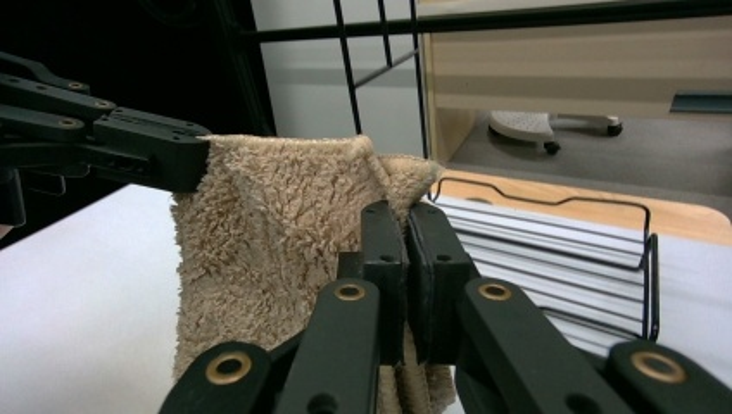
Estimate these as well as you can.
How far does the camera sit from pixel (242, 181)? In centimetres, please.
14.2 cm.
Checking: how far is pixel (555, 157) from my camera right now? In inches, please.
66.3 in.
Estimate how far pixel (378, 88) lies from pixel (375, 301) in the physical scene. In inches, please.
60.4 in.
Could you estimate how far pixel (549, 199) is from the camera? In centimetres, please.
45.4 cm.
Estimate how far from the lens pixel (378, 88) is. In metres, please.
1.516 m.
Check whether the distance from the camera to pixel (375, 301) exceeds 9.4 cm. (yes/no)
No.
